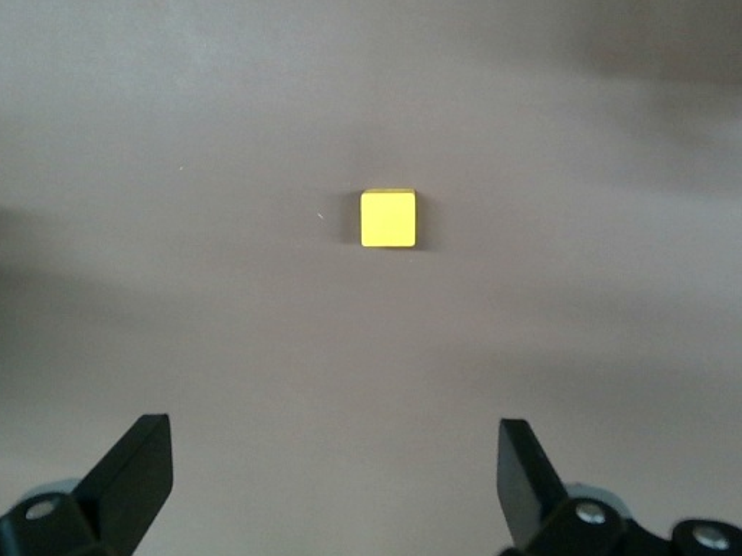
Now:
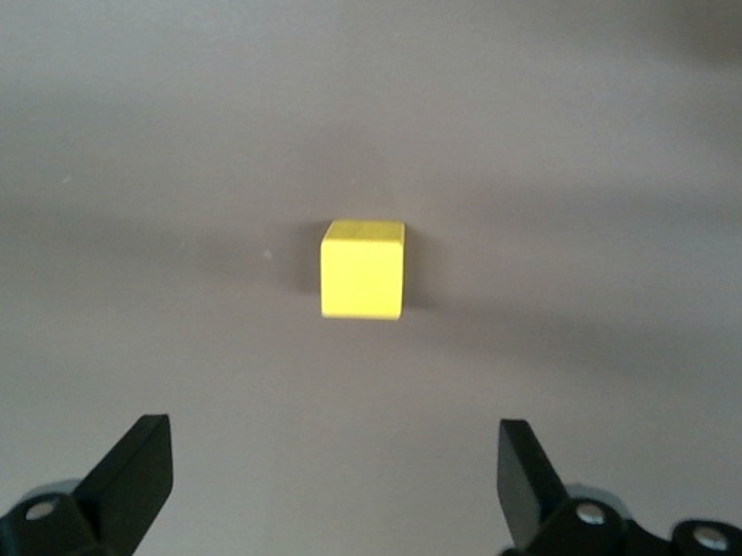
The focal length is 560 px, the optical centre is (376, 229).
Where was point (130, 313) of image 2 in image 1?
[221, 264]
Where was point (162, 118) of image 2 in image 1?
[250, 124]
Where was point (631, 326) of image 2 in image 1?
[576, 257]
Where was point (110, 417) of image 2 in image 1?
[201, 347]
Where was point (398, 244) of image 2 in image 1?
[412, 194]
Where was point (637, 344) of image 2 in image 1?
[582, 271]
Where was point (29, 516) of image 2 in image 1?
on the gripper
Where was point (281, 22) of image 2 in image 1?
[331, 58]
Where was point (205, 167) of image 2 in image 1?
[278, 156]
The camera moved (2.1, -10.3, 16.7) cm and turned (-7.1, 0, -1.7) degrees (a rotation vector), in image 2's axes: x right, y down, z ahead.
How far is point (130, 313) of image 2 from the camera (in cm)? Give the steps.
Match in image 1: (221, 264)
Lens distortion: small
Corrected for the turn = (221, 264) rotated by (7.1, 0, 1.7) degrees = (221, 190)
Disparity in y = 190 − 313 = -123 px
Pixels from centre = 190 − 229 = -39 px
Depth = (focal length × move down − pixels from centre × move ahead) ÷ disparity = (560 × (-10.3) − (-39) × 16.7) ÷ (-123) = (-5768 − (-651.3)) ÷ (-123) = -5116.7 ÷ (-123) = 41.6 cm
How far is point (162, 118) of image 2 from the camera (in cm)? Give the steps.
Match in image 1: (250, 124)
Lens distortion: small
Corrected for the turn = (250, 124) rotated by (7.1, 0, 1.7) degrees = (250, 46)
Disparity in x = 250 − 162 = 88 px
Pixels from centre = 250 − 376 = -126 px
Depth = (focal length × move right − pixels from centre × move ahead) ÷ disparity = (560 × 2.1 − (-126) × 16.7) ÷ 88 = (1176 − (-2104.2)) ÷ 88 = 3280.2 ÷ 88 = 37.3 cm
